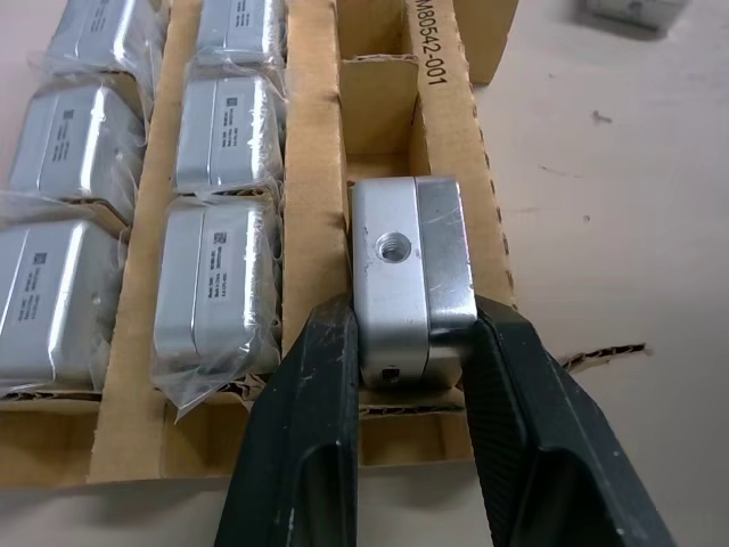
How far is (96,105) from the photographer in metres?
0.126

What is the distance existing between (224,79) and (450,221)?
83 millimetres

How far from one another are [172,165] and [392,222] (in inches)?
2.96

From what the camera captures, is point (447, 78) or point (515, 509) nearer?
point (515, 509)

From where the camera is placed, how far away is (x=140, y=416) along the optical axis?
101 mm

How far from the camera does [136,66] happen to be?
13.9 centimetres

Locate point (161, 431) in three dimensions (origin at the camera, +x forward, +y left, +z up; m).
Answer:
(0.100, 0.046, -0.035)

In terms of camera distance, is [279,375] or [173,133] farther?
[173,133]

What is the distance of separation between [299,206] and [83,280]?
0.183 feet

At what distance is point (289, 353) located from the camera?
76 millimetres

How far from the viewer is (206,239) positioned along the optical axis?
0.105 meters

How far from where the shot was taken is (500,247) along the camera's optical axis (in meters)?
0.119

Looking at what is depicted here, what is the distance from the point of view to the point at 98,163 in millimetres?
121

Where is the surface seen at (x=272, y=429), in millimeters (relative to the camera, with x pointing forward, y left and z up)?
(62, 13, -21)

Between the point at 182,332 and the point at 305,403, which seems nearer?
the point at 305,403

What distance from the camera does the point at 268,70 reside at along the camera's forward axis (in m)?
0.136

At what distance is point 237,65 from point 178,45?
0.107ft
